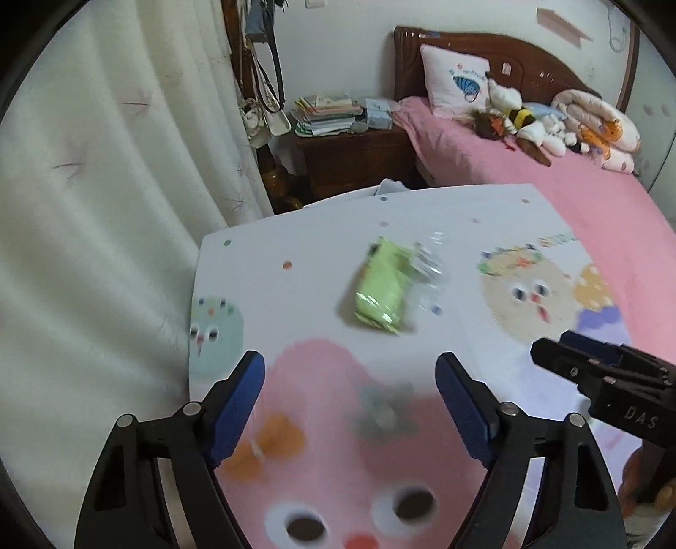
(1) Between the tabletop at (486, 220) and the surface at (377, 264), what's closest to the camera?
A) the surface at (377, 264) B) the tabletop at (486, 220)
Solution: A
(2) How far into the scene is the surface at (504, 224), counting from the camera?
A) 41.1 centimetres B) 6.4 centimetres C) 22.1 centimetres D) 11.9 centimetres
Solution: A
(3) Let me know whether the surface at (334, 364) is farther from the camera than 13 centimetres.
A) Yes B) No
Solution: A
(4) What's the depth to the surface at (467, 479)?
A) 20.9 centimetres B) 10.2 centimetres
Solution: A
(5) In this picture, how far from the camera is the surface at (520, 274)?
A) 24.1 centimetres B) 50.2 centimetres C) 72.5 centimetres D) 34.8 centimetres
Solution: D
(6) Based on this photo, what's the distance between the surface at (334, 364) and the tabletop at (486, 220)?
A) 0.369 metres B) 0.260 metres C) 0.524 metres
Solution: A
